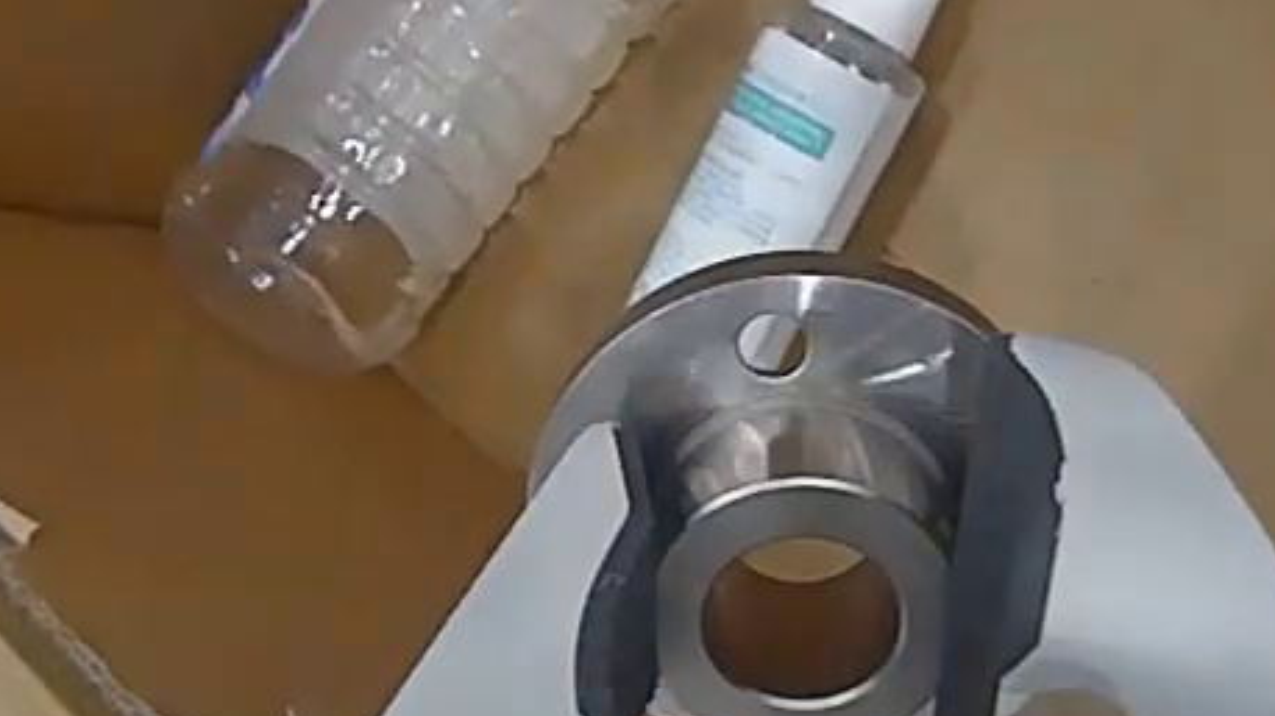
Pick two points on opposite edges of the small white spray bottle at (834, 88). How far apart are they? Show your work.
True span ≈ 3.8 cm
Opposite edges: (752, 47), (906, 124)
Apparent span = sqrt((906 - 752)^2 + (124 - 47)^2) = 172 px
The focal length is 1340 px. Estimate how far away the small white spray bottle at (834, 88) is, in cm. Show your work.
Distance from the camera = focal length * true span / apparent span = 1340 * 3.8 / 172 = 29.6 cm
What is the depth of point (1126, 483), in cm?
9.9
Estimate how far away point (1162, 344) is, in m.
0.30
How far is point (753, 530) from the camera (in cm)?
12.2
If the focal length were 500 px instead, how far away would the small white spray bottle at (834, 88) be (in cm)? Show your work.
Distance from the camera = focal length * true span / apparent span = 500 * 3.8 / 172 = 11.0 cm
